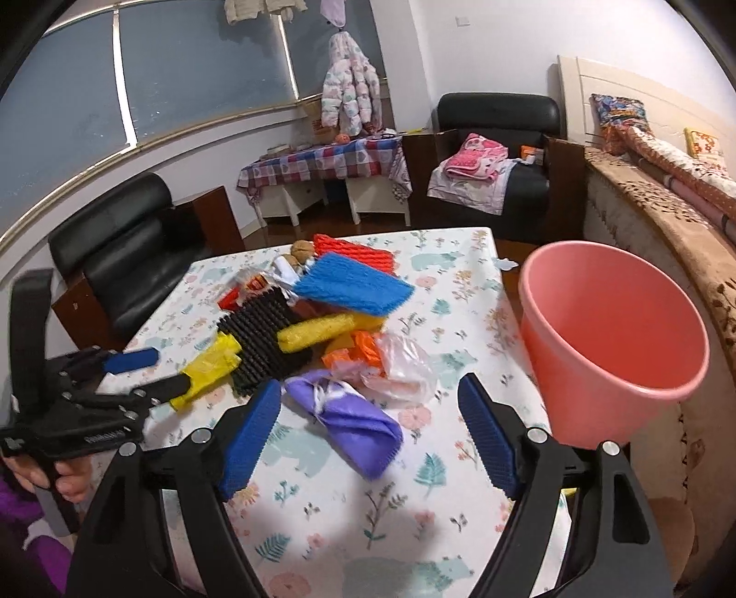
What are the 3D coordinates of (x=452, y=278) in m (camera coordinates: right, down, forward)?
(0.095, -0.028, 0.314)

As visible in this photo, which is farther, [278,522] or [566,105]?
[566,105]

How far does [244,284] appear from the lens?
0.837ft

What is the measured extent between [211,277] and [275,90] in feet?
7.805

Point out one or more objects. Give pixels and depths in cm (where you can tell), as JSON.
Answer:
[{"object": "pink plastic bucket", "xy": [612, 341]}, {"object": "folded purple cloth", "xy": [354, 423], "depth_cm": 16.7}]

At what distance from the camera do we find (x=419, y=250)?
37.1 centimetres

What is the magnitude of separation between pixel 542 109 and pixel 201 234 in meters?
1.983

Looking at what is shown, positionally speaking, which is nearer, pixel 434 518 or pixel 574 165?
pixel 434 518

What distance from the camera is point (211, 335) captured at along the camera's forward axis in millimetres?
306

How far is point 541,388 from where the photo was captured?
195 millimetres

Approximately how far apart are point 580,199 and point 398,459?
138.2cm

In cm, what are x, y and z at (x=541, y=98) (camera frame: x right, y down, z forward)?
(108.1, -129.0, 117.4)

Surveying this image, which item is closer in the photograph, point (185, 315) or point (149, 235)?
point (185, 315)

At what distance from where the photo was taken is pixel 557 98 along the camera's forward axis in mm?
1160

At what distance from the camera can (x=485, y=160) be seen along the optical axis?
1.122 metres

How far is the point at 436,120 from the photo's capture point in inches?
64.28

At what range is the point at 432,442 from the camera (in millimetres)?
170

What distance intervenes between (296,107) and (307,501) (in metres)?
2.831
